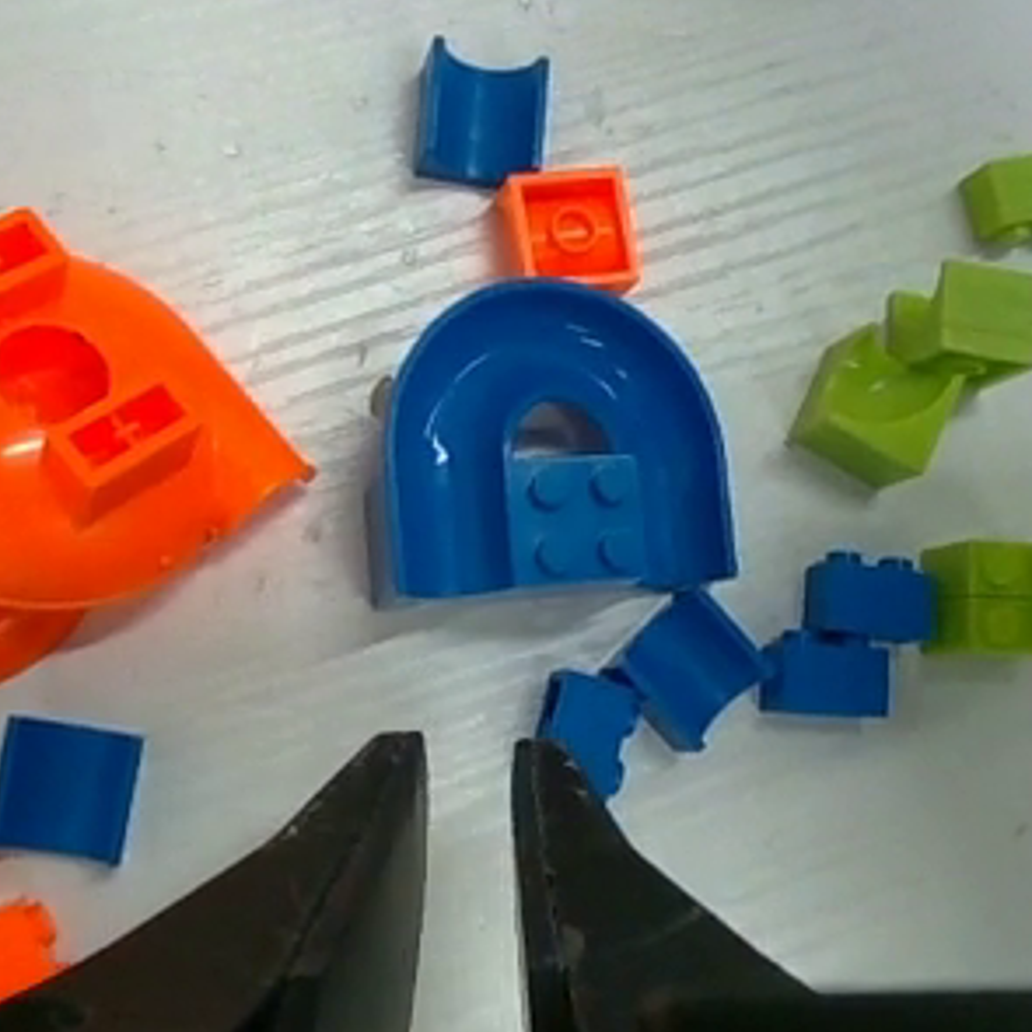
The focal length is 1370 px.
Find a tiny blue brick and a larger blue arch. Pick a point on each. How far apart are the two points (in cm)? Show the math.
Tiny blue brick: pixel (61, 799), depth ≈ 16.1 cm
Larger blue arch: pixel (474, 512), depth ≈ 16.7 cm
Gap in the image plane ≈ 5.9 cm
Depth gap = 16.7 - 16.1 = 0.6 cm
Straight-line distance = √(gap in the image plane² + depth gap²) = √(5.9² + 0.6²) = 5.9 cm
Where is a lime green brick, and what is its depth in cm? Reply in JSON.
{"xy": [1016, 197], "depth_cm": 20.0}
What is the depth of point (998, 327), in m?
0.188
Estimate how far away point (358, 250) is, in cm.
18.2
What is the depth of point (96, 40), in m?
0.175
